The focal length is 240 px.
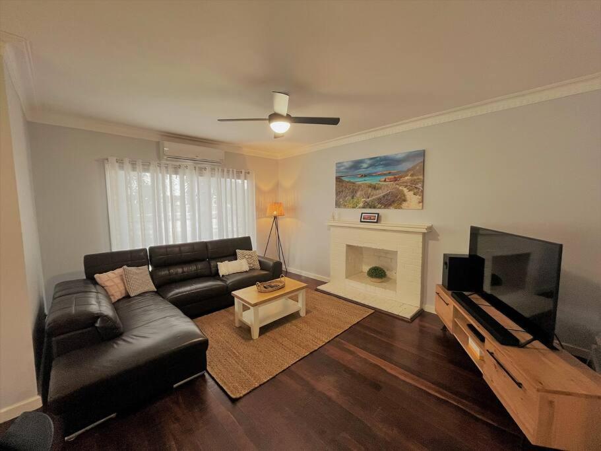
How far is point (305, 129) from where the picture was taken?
3572mm

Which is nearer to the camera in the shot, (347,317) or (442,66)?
(442,66)

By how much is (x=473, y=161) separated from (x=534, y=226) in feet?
3.09

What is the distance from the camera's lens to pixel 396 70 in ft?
6.57

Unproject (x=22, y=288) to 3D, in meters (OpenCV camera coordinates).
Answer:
(-1.99, 0.45, 1.70)

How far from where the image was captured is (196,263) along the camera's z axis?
12.0 ft

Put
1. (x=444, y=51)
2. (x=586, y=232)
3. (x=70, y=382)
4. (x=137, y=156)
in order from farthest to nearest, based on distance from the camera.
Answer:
(x=137, y=156), (x=586, y=232), (x=444, y=51), (x=70, y=382)

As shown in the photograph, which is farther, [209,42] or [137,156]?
[137,156]

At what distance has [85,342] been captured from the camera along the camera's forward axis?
1.84 m

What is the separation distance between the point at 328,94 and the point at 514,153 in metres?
2.11

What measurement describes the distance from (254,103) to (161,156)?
203cm

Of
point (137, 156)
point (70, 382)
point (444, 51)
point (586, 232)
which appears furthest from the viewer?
point (137, 156)

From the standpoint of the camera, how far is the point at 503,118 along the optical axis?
261 cm

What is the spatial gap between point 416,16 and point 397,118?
6.01 ft

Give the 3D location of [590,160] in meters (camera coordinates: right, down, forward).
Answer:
(2.67, -0.60, 2.20)

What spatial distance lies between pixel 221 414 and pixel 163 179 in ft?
10.9

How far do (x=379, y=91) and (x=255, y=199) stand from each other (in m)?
3.25

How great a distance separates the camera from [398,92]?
241cm

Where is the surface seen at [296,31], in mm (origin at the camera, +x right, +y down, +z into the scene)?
(-26, -1266, 1558)

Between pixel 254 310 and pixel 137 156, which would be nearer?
pixel 254 310

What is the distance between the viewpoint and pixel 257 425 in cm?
165

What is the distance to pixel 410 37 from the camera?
1602mm

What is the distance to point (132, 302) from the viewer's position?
2.67 metres
